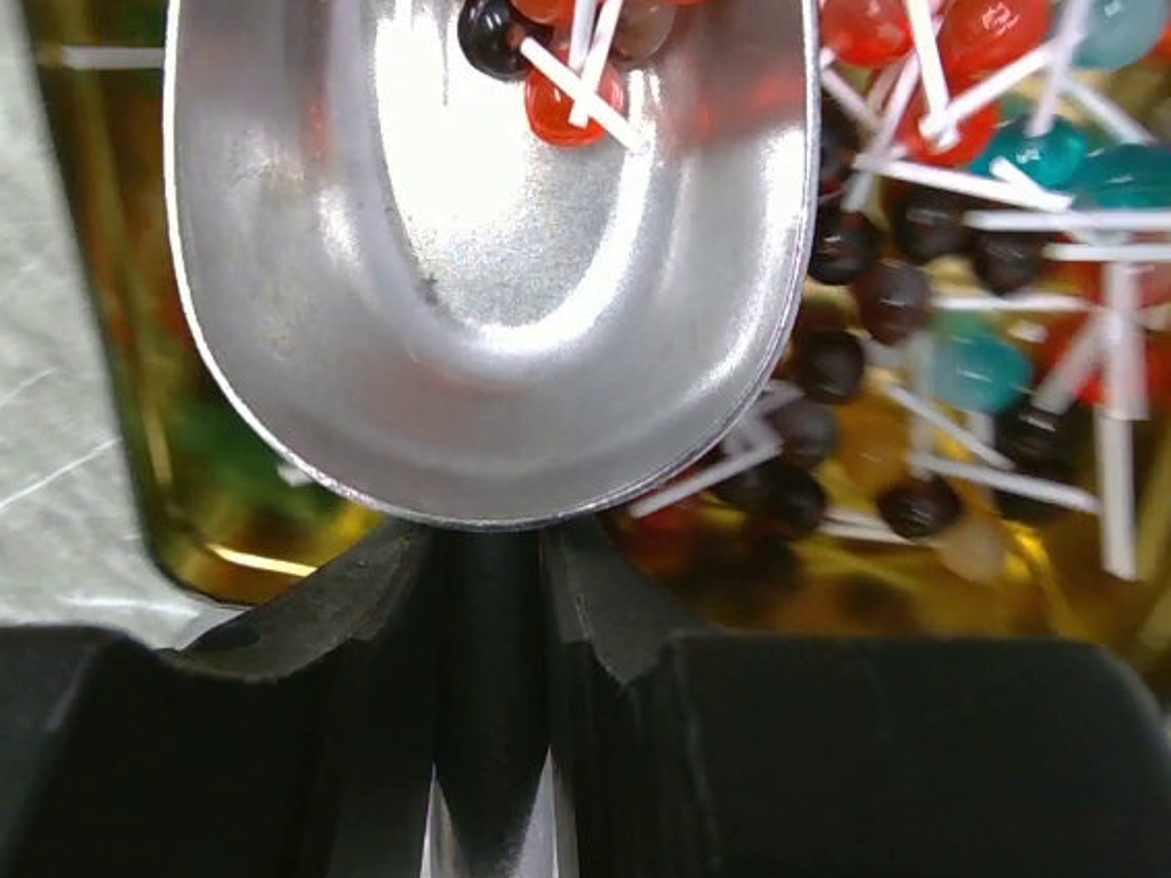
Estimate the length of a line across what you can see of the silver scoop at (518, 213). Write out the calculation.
Real size: about 8.0 cm
Edges: (168, 213), (812, 213)
Apparent size = 812 - 168 = 644 px
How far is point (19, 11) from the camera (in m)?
0.151
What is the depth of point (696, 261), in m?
0.116
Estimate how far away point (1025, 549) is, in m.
0.154
